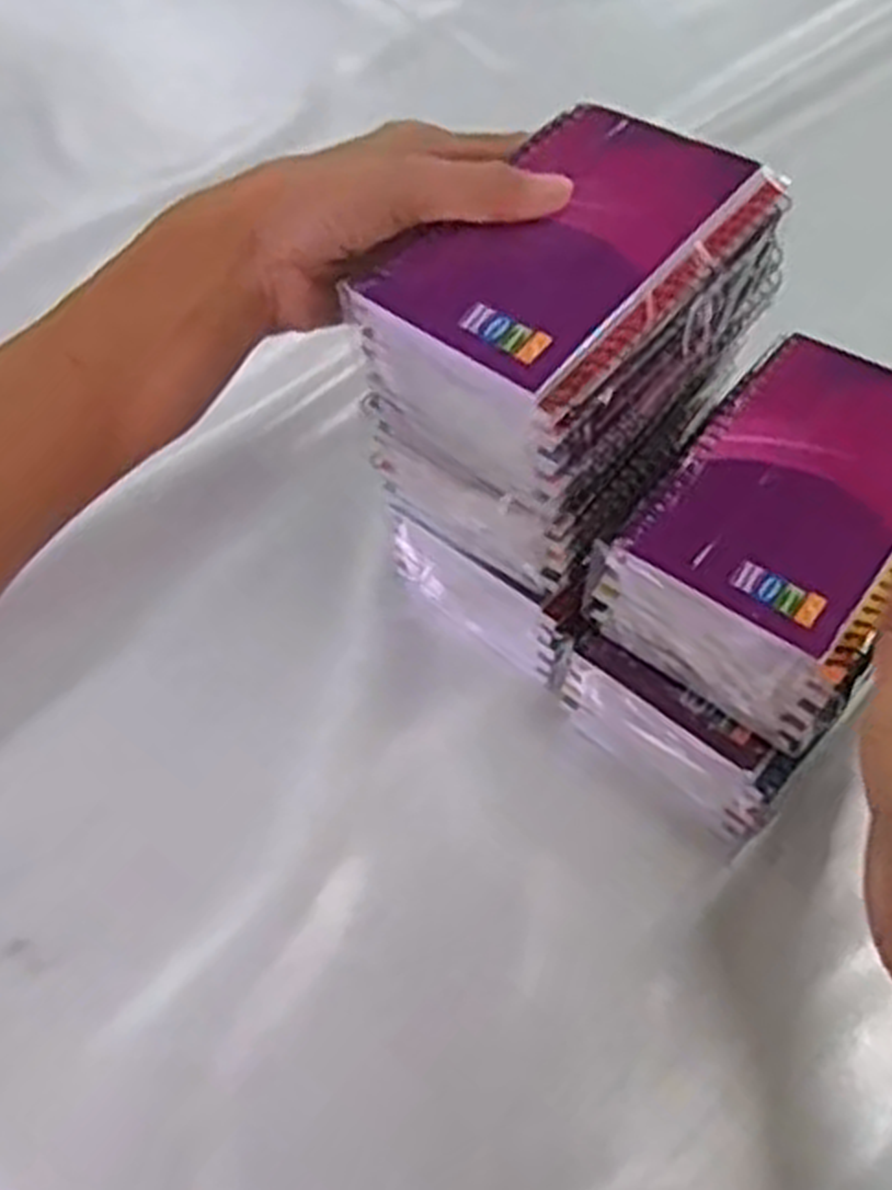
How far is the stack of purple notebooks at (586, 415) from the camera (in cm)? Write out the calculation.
Opposite edges: (709, 143), (415, 583)
Actual size ≈ 21.1 cm
Size in pixels = √((709 - 415)² + (583 - 143)²) = 529 px
Focal length ≈ 1150 px
Distance from the camera = focal length · actual size / size in pixels = 1150 · 21.1 / 529 = 45.9 cm
